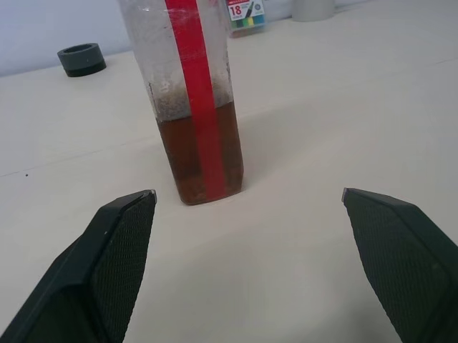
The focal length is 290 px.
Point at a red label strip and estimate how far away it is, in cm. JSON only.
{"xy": [183, 12], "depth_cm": 12.7}
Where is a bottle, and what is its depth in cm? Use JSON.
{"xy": [177, 36], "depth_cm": 13.2}
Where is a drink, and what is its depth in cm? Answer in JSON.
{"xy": [177, 132], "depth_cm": 15.5}
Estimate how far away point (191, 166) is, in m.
0.16
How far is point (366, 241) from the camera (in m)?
0.09
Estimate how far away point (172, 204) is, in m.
0.18
